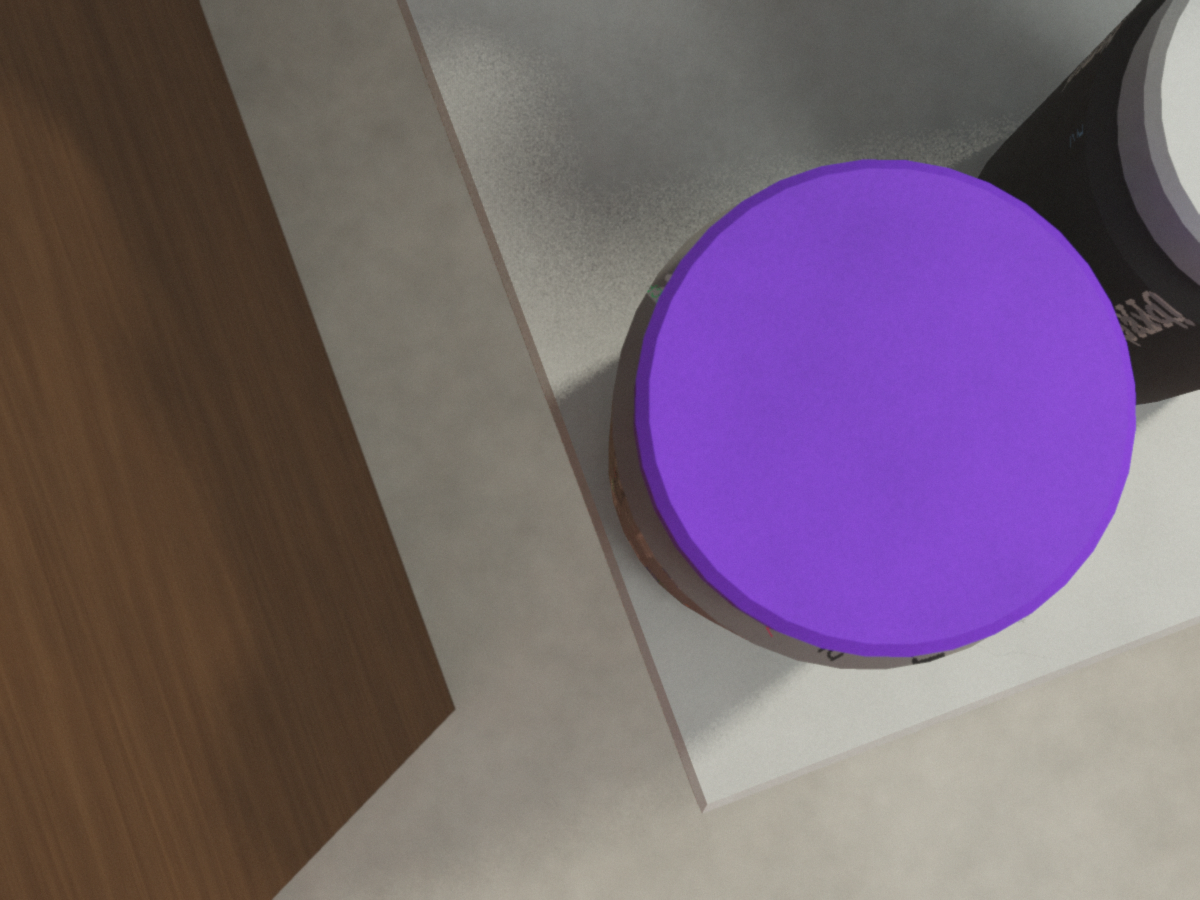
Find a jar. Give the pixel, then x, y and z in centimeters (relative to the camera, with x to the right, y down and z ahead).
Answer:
(871, 416), at (4.1, -0.5, 20.0)

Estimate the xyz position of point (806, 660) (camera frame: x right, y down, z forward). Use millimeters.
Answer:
(33, 34, 217)

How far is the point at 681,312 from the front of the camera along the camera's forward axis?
0.20 metres

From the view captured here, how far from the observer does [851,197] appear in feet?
0.67

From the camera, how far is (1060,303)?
0.20m

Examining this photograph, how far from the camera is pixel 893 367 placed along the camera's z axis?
0.20 meters

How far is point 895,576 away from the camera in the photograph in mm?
198

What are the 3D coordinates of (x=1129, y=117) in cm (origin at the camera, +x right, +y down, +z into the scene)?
(8.8, -5.5, 22.2)

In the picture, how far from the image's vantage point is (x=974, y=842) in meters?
1.11

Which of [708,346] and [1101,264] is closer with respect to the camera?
[708,346]

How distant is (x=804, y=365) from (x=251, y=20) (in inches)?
42.80

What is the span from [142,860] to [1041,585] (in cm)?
29.3

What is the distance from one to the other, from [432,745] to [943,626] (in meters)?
0.97

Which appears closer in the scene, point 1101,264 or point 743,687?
point 1101,264

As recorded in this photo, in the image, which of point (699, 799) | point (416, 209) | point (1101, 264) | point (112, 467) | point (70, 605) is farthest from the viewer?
point (416, 209)

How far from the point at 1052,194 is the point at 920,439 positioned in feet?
0.26

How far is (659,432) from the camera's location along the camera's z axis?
200mm

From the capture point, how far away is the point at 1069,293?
0.662ft
